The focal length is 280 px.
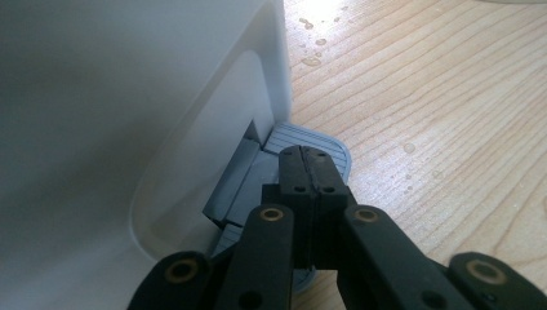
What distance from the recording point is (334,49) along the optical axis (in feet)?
0.55

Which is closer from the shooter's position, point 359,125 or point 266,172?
point 266,172

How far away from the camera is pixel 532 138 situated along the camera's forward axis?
12.3cm

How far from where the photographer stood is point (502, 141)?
12.5 centimetres

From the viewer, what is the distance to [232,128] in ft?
0.32

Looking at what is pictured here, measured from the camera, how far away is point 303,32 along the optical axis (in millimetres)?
180

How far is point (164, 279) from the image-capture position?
0.05m

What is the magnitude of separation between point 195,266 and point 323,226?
3.6 cm

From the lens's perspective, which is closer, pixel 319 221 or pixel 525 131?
pixel 319 221

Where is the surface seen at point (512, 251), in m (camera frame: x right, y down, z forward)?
(0.089, 0.036, 0.102)

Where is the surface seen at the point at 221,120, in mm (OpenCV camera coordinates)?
(-16, -10, 86)

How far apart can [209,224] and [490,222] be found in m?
0.11

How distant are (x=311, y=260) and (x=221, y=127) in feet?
0.16

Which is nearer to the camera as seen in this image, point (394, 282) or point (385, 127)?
point (394, 282)

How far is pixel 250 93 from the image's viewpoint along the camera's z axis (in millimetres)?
100

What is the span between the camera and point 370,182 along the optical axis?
0.12 metres

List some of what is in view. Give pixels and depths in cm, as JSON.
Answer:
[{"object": "ribbed grey pedal", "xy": [310, 144], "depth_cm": 10.9}]

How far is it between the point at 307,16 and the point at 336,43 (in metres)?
0.03
